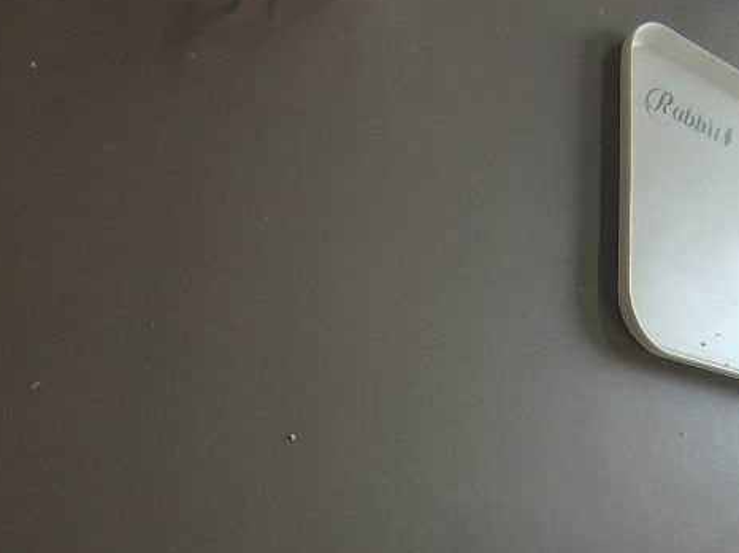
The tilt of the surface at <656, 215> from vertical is 90 degrees.
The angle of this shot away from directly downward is 34 degrees.
